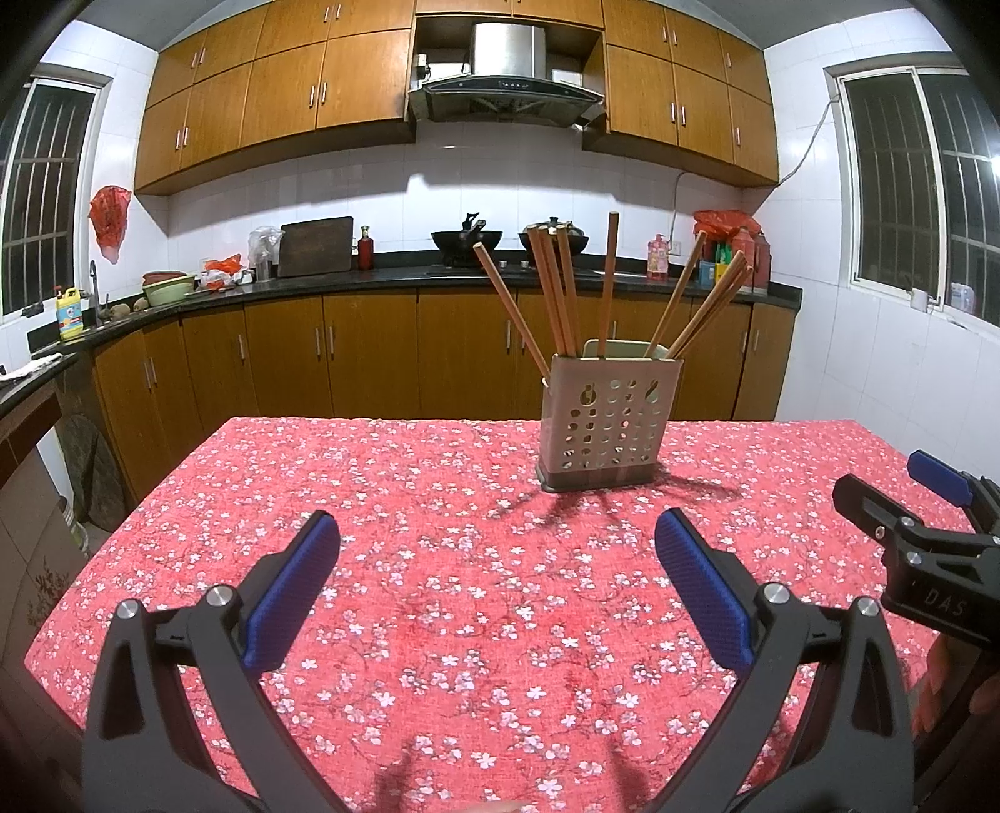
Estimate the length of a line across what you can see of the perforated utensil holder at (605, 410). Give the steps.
Actual size ≈ 15.6 cm
Edges: (603, 487), (615, 340)
Apparent size = √((615 - 603)² + (487 - 340)²) = 147 px
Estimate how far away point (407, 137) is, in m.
1.526
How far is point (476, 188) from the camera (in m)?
1.752
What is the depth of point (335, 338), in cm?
141.1
